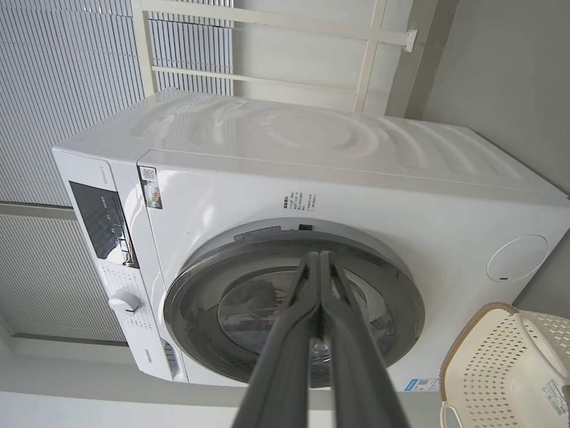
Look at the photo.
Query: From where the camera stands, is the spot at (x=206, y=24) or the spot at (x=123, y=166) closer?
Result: The spot at (x=123, y=166).
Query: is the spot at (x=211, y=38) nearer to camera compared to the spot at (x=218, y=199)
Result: No.
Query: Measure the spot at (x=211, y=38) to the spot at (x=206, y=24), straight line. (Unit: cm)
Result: 5.2 cm.
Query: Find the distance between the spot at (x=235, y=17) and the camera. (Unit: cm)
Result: 115.2 cm.
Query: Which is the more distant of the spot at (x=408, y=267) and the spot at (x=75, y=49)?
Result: The spot at (x=75, y=49).
